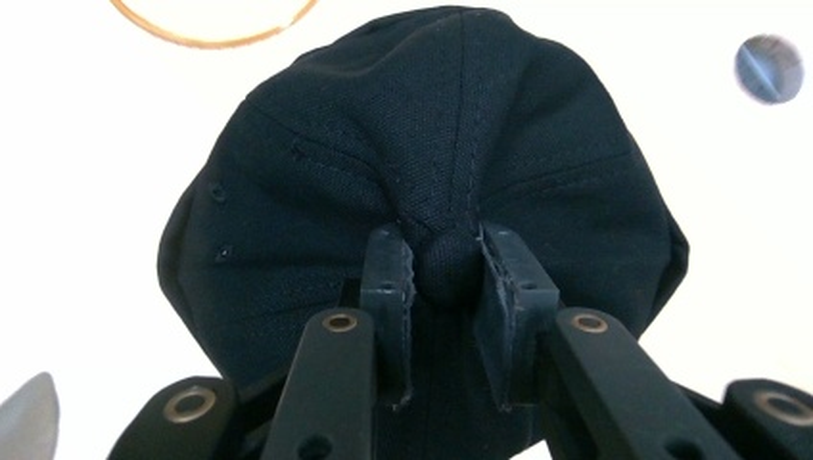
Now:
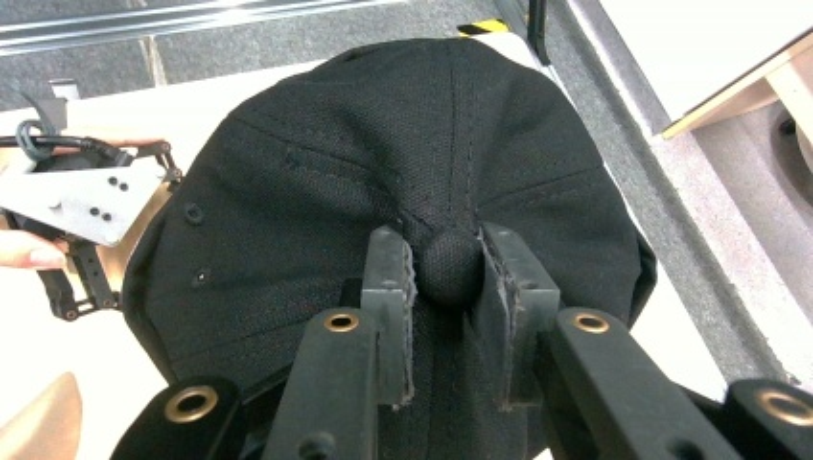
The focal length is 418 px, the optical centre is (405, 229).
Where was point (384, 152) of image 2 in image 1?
moved
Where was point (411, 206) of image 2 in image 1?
moved
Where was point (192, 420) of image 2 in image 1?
on the gripper
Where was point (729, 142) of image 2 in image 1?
out of view
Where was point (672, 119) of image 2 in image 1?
out of view
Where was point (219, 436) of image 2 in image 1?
on the gripper
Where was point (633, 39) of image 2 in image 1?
out of view
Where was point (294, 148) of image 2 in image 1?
moved
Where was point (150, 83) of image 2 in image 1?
out of view
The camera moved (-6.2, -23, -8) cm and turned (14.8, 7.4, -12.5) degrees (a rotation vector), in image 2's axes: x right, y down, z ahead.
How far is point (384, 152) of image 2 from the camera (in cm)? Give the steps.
Same point in image 1: it moved, so can't triangulate
Depth ≈ 10.8 cm
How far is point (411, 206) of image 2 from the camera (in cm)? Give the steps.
Same point in image 1: it moved, so can't triangulate
Depth ≈ 10.0 cm
